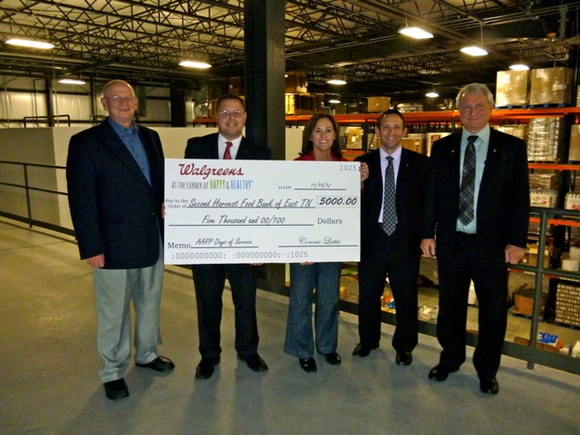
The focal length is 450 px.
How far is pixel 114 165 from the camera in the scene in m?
2.30

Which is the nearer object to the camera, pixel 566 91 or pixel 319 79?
pixel 566 91

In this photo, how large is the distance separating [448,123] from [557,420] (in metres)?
8.53

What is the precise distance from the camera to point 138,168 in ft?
7.77

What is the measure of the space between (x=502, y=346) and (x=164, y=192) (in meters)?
2.05

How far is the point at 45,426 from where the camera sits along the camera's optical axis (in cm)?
214

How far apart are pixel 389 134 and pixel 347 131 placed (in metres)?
8.13

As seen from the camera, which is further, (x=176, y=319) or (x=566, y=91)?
(x=566, y=91)

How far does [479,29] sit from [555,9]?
8.49 ft

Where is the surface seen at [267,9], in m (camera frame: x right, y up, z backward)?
(-0.18, 1.66, -3.62)

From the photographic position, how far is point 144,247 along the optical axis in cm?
241

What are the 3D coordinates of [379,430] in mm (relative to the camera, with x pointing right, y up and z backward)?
(414, -985, -2104)

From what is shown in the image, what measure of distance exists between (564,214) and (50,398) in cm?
290

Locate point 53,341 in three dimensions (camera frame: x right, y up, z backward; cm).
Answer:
(-160, -84, -309)

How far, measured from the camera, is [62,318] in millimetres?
3480

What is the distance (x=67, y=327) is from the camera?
3.31 metres

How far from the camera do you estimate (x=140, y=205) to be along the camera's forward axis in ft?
7.82

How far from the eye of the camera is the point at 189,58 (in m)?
15.2

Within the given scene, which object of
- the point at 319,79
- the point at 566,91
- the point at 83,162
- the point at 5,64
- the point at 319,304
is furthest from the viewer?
the point at 319,79

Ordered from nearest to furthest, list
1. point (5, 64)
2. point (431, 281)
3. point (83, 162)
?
1. point (83, 162)
2. point (431, 281)
3. point (5, 64)

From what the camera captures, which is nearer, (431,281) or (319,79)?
(431,281)

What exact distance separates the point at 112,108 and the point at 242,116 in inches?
26.1

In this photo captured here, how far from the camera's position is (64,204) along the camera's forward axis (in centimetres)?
934
